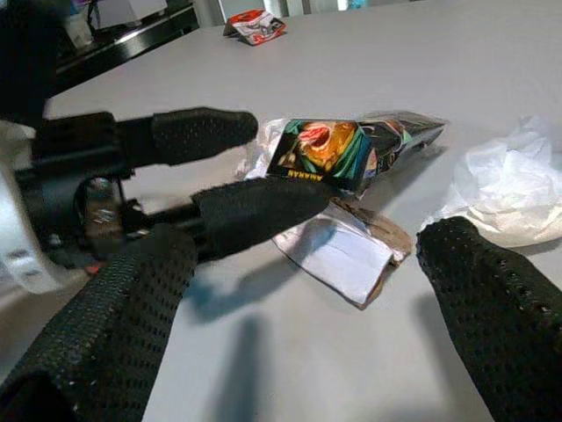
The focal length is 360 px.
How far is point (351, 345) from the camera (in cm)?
13.1
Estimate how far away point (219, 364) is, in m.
0.138
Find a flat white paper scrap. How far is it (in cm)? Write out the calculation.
Location: (338, 256)
Opposite edges: (315, 278), (356, 219)
Size in the image = √((356 − 315)² + (278 − 219)²) = 72 px
Physical size ≈ 3.1 cm
Depth = focal length × physical size / size in the image = 360 × 3.1 / 72 = 15.5 cm
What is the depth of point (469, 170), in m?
0.147
